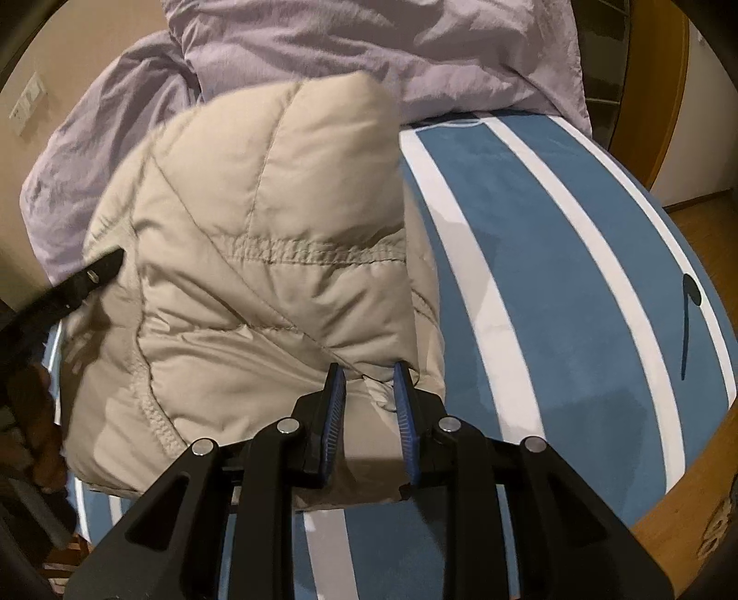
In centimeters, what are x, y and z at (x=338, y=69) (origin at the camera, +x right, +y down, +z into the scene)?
(-3.6, -27.8, 26.0)

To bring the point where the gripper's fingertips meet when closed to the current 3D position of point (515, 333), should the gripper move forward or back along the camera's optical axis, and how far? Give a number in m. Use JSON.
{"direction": "forward", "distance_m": 0.045}

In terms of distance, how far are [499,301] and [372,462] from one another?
0.142 metres

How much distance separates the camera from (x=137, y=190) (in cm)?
12.4

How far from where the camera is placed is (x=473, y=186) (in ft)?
0.831

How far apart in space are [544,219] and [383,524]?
0.270 meters

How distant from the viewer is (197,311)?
111 mm

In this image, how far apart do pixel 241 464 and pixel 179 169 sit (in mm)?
140

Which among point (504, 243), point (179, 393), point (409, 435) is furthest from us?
point (504, 243)

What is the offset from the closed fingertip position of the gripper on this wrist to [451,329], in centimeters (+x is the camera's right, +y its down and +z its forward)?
(5.5, -1.7, 5.8)

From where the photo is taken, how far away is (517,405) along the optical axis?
0.151m

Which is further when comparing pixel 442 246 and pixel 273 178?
pixel 442 246

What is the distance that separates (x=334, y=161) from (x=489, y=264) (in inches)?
6.04

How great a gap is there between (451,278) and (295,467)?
17.6 centimetres

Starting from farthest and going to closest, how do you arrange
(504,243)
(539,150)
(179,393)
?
(539,150), (504,243), (179,393)

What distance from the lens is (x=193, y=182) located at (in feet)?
0.364

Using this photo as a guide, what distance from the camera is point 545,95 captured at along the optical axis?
28.8cm

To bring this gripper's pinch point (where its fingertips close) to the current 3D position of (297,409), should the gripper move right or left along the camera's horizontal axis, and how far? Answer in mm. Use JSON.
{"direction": "left", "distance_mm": 24}

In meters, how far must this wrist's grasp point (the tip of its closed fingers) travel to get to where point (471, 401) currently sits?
0.075

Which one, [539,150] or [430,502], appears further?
[539,150]

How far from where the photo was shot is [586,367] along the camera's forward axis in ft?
0.490

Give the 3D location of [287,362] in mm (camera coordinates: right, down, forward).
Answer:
(-34, 26, 114)

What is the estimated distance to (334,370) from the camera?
10.6cm

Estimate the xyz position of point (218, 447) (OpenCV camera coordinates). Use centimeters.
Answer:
(-4.2, 4.1, 6.4)

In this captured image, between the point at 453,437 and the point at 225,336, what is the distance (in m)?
0.097

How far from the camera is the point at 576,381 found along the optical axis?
0.482ft
